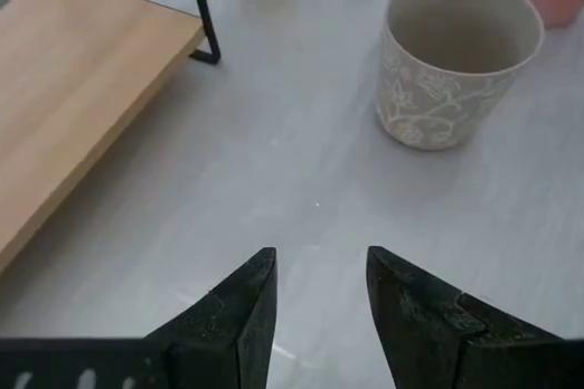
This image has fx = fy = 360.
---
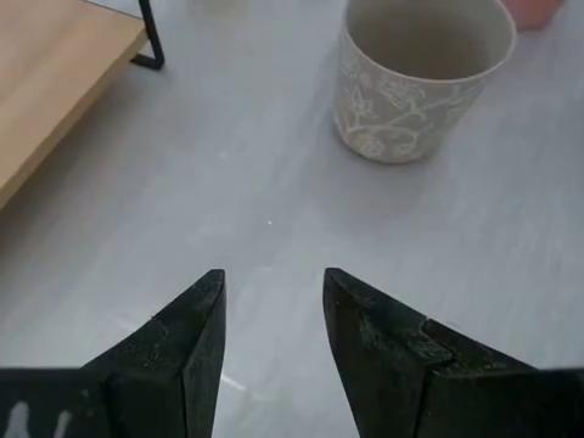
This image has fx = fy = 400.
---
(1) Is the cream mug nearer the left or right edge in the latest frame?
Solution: right
